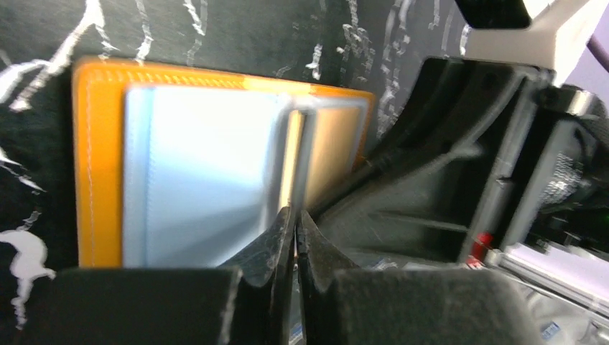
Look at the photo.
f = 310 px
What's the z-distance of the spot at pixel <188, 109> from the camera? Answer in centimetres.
10.8 cm
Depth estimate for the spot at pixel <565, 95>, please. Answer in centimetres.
12.4 cm
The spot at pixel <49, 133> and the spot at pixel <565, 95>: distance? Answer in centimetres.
18.3 cm
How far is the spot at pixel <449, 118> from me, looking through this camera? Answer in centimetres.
14.4 cm
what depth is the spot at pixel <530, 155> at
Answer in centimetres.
14.1 cm
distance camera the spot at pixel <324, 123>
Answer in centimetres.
16.6 cm
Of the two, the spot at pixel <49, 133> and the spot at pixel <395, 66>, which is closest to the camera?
the spot at pixel <49, 133>
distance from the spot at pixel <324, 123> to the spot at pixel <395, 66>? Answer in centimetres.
8.3 cm
